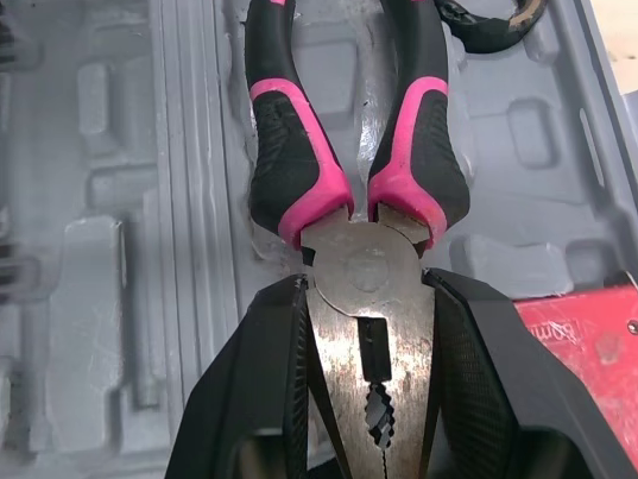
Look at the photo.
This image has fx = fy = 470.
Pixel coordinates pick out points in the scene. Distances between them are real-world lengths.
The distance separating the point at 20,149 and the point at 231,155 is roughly 0.069 m.
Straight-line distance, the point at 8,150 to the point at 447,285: 0.145 m.
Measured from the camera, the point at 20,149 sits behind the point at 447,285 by 0.067 m.
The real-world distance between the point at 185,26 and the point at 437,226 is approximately 0.113 m.
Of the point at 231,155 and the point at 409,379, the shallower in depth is the point at 409,379.
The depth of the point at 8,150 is 0.150 m.
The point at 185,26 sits 0.155 m from the camera.
